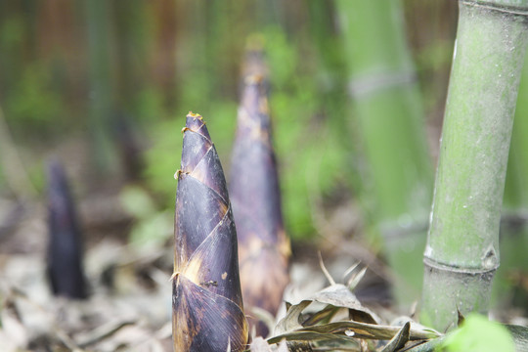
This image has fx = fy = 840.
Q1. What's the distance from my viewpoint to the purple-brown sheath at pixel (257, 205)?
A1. About 968mm

